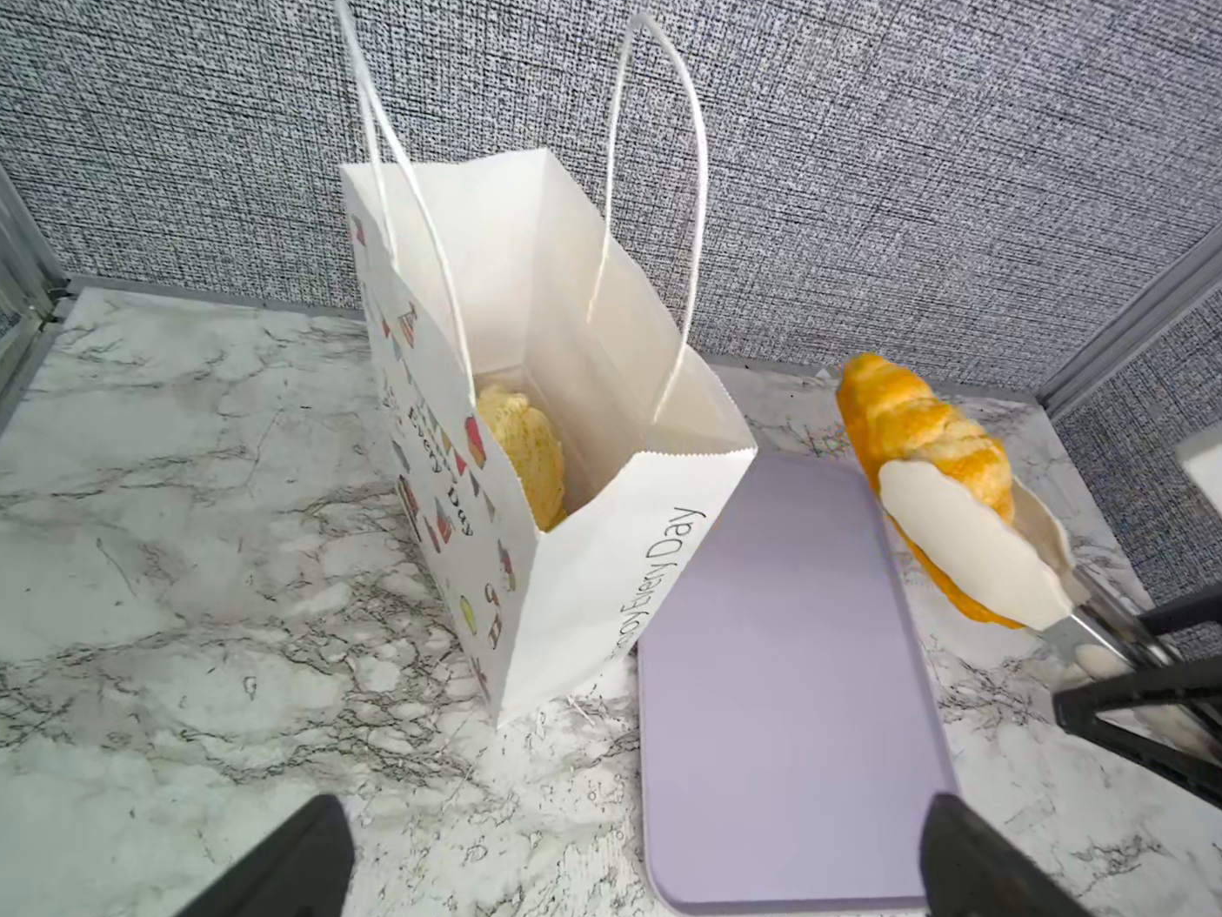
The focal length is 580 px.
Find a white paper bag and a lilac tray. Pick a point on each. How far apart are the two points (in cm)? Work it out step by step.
White paper bag: pixel (503, 287), depth ≈ 38.5 cm
Lilac tray: pixel (792, 744), depth ≈ 46.8 cm
Offset in the image plane ≈ 38.1 cm
Depth offset = 46.8 - 38.5 = 8.3 cm
Total distance = √(offset in the image plane² + depth offset²) = √(38.1² + 8.3²) = 39.0 cm
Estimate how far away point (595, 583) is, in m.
0.299
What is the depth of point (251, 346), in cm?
53.8
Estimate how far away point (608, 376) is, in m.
0.346
